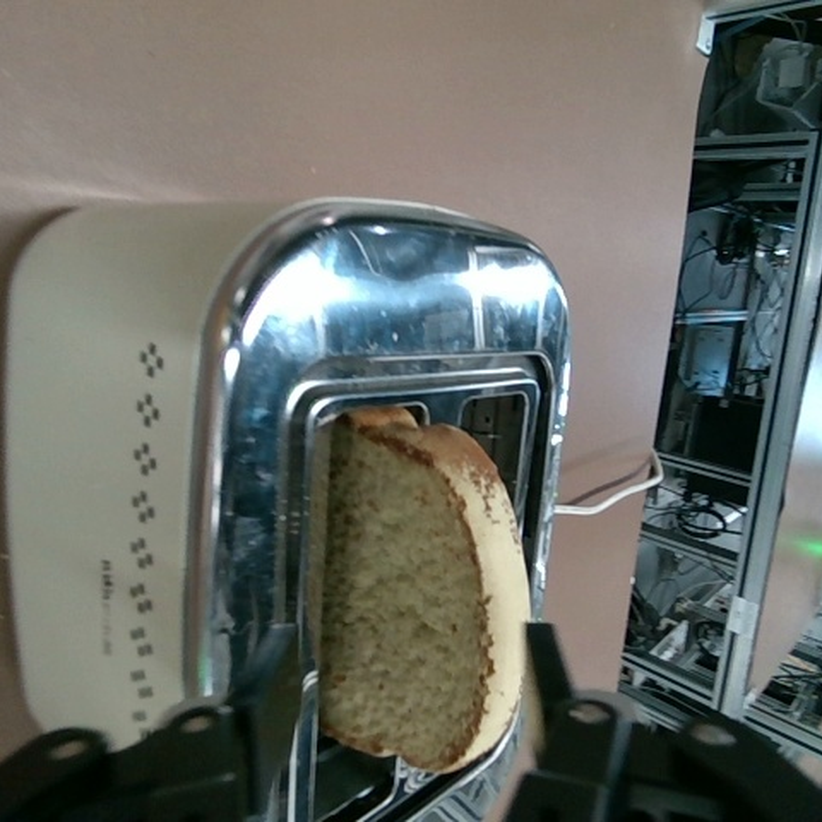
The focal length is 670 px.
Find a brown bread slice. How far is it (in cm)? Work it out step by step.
Pixel: (410, 600)
Opposite edges: (406, 762), (435, 424)
Apparent span = sqrt((435 - 406)**2 + (762 - 424)**2) = 339 px
Actual span ~ 9.7 cm
Depth = focal length * actual span / apparent span = 670 * 9.7 / 339 = 19.2 cm
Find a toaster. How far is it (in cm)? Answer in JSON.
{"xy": [110, 497], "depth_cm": 18.6}
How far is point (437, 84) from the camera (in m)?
0.408
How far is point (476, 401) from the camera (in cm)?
22.9
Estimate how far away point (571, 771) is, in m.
0.094
